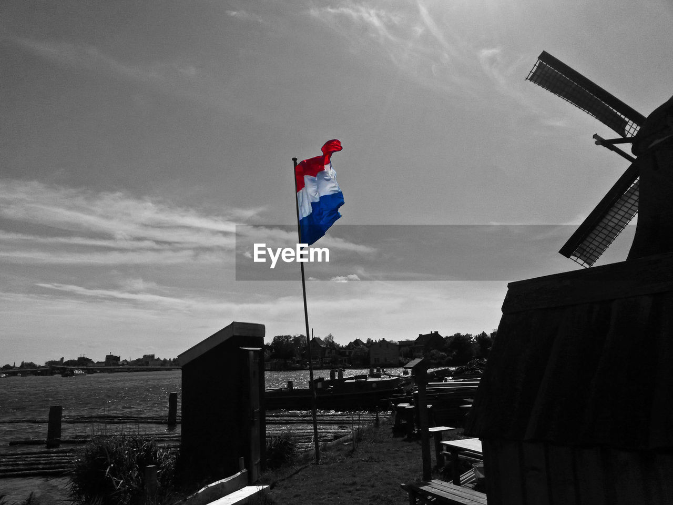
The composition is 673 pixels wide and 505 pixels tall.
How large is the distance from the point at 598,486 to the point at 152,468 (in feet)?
22.6

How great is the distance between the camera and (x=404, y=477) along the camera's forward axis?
10.0 m

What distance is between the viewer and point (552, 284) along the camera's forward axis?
477 centimetres

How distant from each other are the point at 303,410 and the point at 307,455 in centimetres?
3167

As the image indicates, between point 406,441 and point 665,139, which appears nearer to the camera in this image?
point 665,139

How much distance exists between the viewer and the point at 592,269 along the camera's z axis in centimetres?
456

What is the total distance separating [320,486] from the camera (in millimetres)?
9742

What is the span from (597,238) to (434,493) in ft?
20.0

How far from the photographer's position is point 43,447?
78.0 feet

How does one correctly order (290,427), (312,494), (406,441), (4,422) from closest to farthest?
(312,494) < (406,441) < (290,427) < (4,422)

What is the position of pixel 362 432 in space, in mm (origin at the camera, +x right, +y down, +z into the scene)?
(914, 6457, 16750)

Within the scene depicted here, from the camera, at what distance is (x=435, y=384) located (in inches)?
950

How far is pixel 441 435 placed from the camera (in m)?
11.6

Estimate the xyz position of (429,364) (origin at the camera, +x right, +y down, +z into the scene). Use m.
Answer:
(1.73, 2.10, 8.73)

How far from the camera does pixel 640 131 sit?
6.39 meters

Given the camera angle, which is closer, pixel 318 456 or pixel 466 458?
pixel 466 458

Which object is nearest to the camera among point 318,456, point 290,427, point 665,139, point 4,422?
point 665,139

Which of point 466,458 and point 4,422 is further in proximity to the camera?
point 4,422

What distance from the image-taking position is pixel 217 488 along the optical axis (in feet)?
29.2

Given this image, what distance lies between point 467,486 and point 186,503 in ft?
16.3

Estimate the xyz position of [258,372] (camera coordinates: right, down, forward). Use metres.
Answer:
(-2.04, 3.12, 12.18)

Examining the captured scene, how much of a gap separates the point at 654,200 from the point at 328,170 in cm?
946

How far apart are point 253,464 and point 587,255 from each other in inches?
346
